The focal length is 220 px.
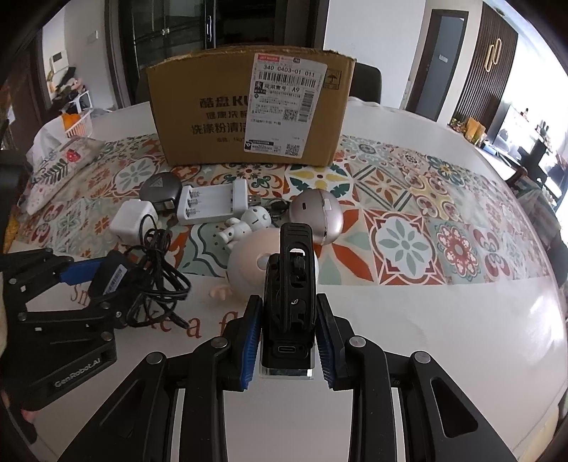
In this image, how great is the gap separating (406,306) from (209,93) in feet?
0.99

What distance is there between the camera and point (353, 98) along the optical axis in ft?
1.73

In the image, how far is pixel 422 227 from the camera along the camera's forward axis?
239 millimetres

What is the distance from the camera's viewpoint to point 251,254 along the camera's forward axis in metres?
0.16

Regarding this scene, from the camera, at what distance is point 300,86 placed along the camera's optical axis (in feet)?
0.63

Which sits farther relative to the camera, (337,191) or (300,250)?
(337,191)

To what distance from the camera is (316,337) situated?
9.0cm

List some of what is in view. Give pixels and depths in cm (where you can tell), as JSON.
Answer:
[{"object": "white tablecloth", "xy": [443, 338], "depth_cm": 15.9}, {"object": "brown cardboard box", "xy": [248, 110], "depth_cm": 21.5}, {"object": "floral pouch", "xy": [53, 171]}]

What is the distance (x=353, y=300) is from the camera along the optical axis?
181mm

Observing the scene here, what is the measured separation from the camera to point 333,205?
20.1cm

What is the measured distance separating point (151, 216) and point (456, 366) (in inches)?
13.55

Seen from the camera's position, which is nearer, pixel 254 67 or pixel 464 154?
pixel 254 67

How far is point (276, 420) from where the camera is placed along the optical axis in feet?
0.40

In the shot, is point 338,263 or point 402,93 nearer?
point 338,263

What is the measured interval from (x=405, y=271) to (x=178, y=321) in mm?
217

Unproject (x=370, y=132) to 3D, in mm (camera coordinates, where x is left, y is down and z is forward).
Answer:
(-171, -231, 386)

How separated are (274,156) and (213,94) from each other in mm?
115

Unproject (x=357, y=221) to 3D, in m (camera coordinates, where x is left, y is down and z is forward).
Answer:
(-0.078, -0.025, 0.234)
